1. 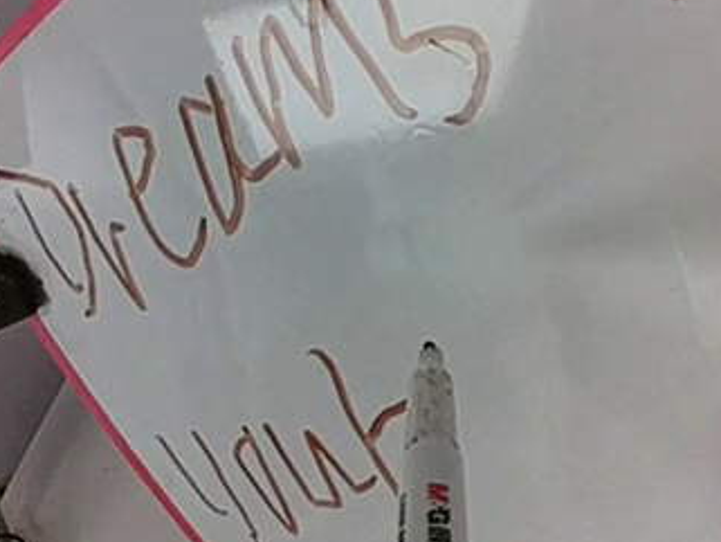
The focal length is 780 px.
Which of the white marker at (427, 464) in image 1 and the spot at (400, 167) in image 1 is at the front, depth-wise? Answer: The white marker at (427, 464) in image 1
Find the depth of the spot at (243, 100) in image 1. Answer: 18.1 centimetres
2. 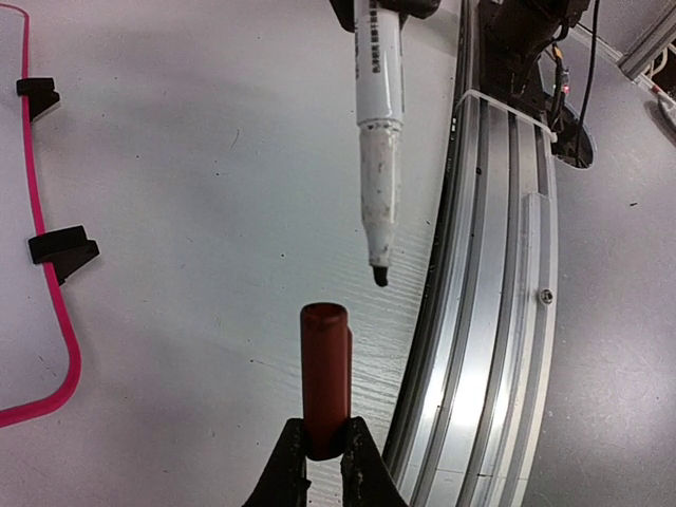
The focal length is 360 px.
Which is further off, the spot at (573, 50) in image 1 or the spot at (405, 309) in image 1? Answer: The spot at (405, 309) in image 1
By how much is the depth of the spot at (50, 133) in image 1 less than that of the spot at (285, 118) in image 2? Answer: 3.2 centimetres
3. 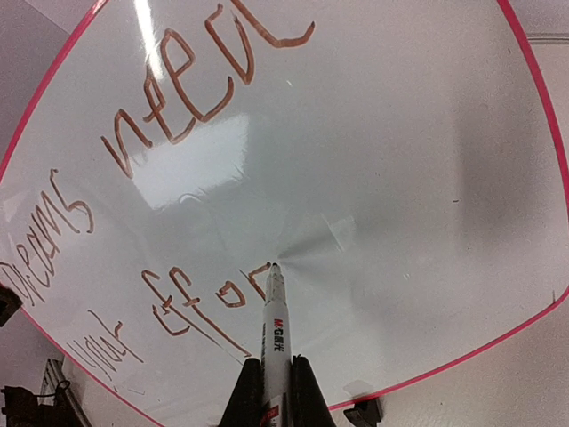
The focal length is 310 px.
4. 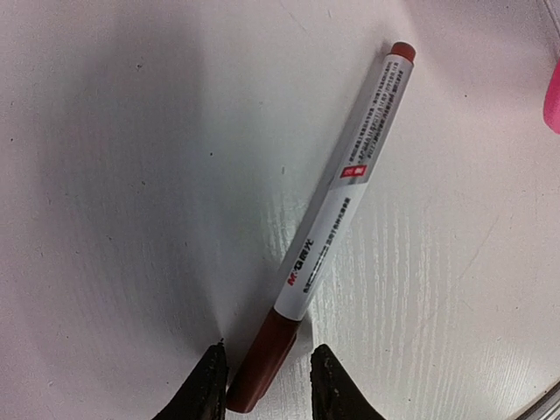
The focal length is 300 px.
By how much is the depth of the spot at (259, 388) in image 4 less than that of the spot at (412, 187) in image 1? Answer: 8.0 centimetres
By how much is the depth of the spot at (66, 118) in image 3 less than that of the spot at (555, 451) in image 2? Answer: 4.7 centimetres
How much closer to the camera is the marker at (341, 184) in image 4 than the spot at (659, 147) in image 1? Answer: 5.0 centimetres
